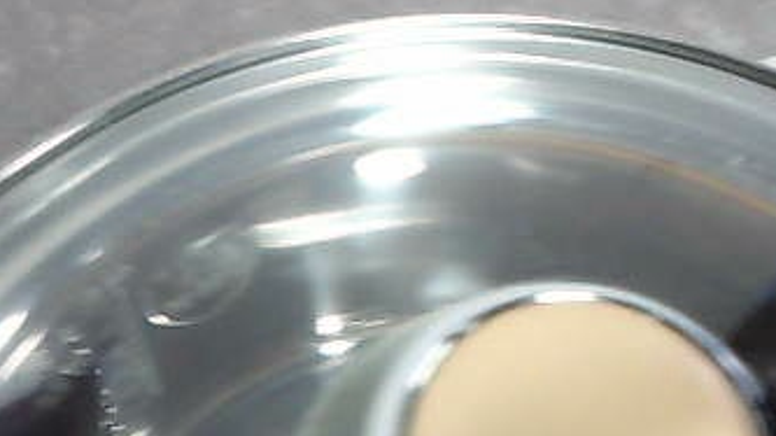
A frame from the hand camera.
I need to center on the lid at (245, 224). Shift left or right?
Left.

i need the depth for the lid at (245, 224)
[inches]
8.4 inches.

